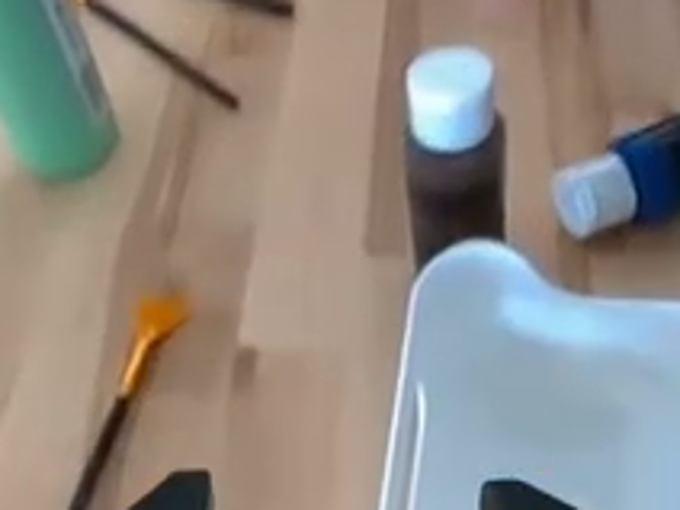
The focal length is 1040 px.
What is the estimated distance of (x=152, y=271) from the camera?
1.401 feet

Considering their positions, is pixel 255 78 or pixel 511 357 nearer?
pixel 511 357

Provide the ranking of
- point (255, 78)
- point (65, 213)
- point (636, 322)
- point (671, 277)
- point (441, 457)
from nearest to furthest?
point (441, 457) < point (636, 322) < point (671, 277) < point (65, 213) < point (255, 78)

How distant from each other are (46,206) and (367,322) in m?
0.162

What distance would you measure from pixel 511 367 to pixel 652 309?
0.046 meters

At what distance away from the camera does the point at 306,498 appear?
1.151 feet

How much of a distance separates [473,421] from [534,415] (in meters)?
0.033

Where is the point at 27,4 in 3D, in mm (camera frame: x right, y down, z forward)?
(-122, -97, 404)

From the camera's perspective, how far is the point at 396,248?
16.48 inches

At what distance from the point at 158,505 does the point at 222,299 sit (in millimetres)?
319

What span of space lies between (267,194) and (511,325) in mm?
154

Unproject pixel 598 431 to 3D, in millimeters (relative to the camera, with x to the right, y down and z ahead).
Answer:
(84, 58, 344)

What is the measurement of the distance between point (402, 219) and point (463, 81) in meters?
0.107

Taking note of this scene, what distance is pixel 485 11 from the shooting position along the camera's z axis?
0.505m

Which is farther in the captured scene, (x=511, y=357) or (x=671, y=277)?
(x=671, y=277)

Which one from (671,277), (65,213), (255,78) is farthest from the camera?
(255,78)

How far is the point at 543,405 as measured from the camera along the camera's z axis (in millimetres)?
342

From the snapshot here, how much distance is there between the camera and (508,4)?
1.662 feet

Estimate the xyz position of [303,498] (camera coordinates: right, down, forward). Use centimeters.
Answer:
(-1.3, 8.4, 35.1)

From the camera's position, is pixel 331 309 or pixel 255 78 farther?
pixel 255 78

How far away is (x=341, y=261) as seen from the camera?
0.418 metres

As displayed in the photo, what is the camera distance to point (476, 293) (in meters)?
0.314

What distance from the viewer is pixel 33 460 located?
0.373 m
